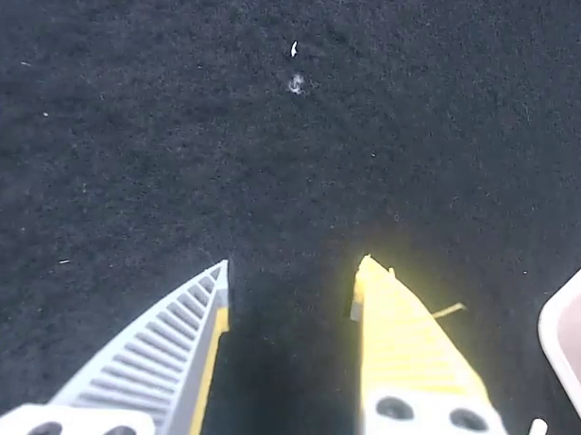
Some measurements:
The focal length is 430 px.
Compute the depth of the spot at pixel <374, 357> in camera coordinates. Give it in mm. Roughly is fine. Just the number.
94
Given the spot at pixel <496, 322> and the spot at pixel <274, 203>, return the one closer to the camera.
spot at pixel <274, 203>
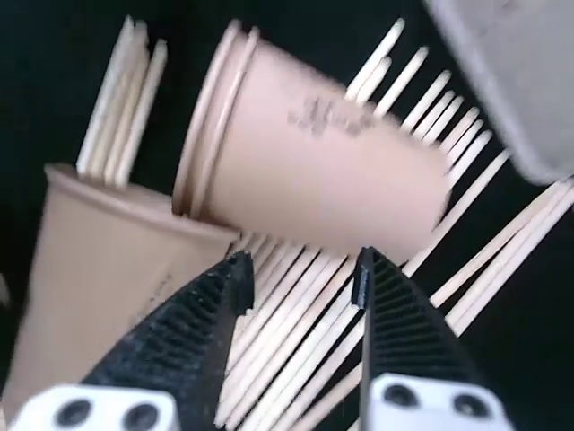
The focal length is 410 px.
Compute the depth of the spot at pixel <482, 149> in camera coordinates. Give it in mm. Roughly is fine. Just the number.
218
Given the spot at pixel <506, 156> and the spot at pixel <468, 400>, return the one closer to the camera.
spot at pixel <468, 400>
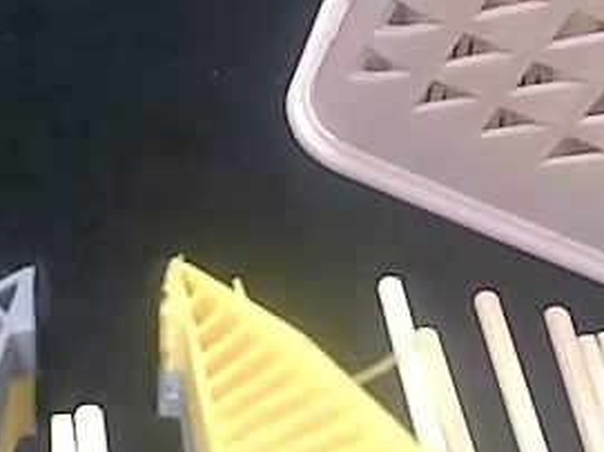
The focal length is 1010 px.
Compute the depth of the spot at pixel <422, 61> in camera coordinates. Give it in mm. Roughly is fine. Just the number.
225
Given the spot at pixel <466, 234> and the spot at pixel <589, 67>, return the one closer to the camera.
spot at pixel <589, 67>
